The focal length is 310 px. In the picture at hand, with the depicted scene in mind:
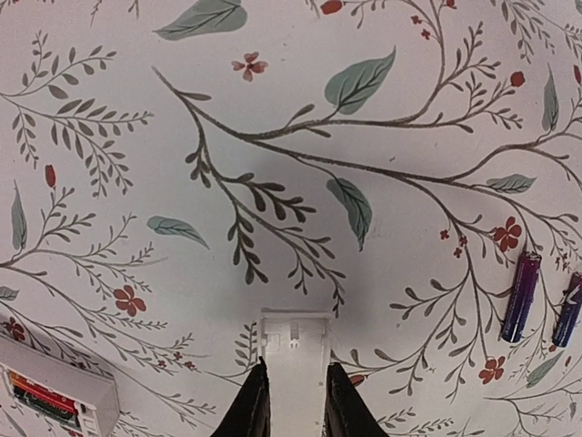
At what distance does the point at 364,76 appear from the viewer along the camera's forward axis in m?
0.100

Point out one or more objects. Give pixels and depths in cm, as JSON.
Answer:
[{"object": "flat white battery cover", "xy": [293, 341], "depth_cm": 11.7}]

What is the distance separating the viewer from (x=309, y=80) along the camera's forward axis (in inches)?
3.92

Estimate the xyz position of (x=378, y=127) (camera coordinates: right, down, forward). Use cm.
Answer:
(3.0, -3.1, 10.3)

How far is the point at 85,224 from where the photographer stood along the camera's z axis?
106 mm

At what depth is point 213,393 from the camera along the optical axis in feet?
0.399

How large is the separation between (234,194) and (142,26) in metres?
0.075

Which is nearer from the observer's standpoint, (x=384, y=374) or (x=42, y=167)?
(x=42, y=167)

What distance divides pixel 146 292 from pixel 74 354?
63 millimetres

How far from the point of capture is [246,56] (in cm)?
9.7

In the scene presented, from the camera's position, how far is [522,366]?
0.129 metres

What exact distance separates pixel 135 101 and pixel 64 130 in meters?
0.036

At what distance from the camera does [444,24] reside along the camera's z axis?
0.315 ft

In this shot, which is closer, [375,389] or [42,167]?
[42,167]

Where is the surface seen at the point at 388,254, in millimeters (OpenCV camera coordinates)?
(36, 14, 112)

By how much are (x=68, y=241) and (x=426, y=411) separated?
0.617 feet

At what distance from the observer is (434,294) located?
0.116 m

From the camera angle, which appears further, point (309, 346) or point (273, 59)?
point (309, 346)
